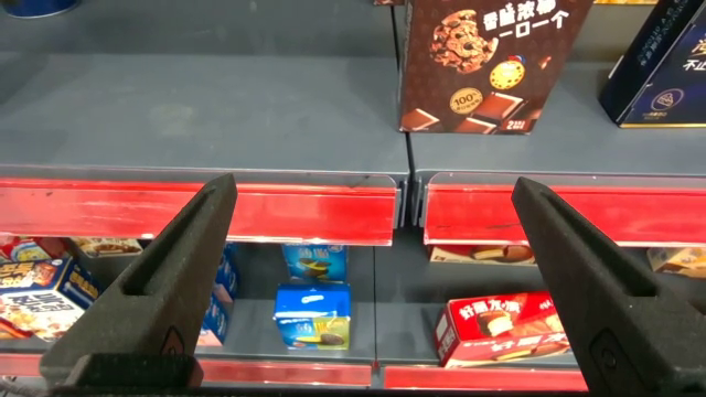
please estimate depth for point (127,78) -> It's roughly 11.6 inches from the lens.
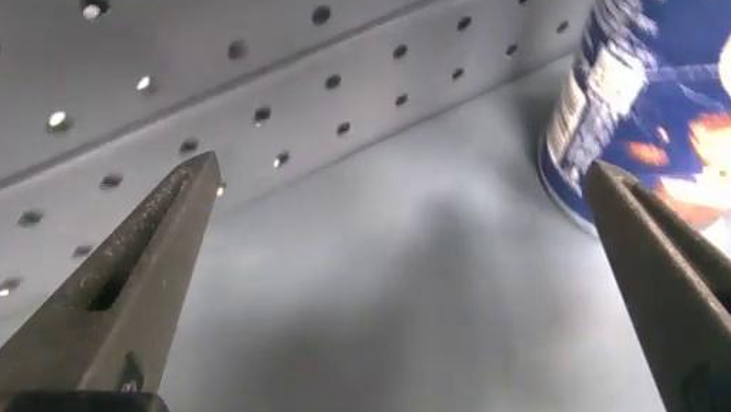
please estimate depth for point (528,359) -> It's roughly 5.5 inches from the lens.
